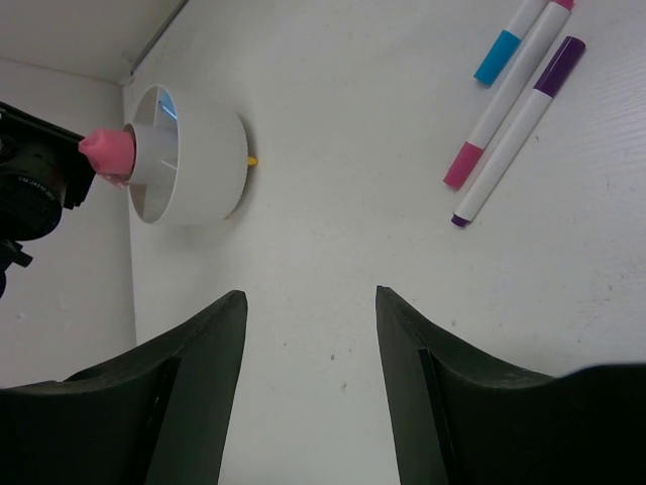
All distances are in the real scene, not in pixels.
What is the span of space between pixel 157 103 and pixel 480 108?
0.33 m

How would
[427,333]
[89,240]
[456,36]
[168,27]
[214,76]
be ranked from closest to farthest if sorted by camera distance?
[427,333], [456,36], [214,76], [168,27], [89,240]

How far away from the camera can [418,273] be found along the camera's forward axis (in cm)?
29.7

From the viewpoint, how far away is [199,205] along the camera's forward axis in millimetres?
423

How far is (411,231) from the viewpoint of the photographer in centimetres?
30.1

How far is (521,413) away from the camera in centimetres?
4.5

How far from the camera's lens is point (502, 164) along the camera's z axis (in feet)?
0.81

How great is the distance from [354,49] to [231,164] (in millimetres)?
172

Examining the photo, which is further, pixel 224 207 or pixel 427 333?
pixel 224 207

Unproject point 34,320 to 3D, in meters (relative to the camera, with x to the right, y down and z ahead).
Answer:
(-0.496, 0.129, 0.674)

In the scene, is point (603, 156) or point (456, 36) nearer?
point (603, 156)

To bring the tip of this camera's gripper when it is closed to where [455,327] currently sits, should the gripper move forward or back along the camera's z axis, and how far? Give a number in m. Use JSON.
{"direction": "forward", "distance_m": 0.127}

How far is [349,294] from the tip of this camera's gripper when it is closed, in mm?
202

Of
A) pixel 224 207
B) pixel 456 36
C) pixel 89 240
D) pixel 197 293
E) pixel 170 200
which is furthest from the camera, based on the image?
pixel 89 240

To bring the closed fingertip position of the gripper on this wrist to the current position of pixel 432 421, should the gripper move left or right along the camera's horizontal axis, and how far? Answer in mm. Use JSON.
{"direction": "right", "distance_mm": 25}

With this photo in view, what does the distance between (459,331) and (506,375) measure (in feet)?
0.71

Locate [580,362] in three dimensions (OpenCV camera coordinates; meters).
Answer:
(0.143, 0.065, 0.221)

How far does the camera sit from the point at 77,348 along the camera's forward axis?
709 mm

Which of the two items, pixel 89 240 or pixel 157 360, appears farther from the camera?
pixel 89 240

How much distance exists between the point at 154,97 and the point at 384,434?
41.0 centimetres

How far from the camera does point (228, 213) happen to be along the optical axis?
0.47m

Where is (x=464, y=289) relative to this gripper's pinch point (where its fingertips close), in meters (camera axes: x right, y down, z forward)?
(0.100, 0.011, 0.122)

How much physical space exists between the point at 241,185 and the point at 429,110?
231 millimetres

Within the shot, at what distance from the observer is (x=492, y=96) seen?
0.26 m

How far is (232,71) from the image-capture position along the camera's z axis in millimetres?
484

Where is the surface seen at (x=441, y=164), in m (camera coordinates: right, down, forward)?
(0.083, -0.057, 0.282)

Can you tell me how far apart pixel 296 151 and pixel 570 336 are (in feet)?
0.93
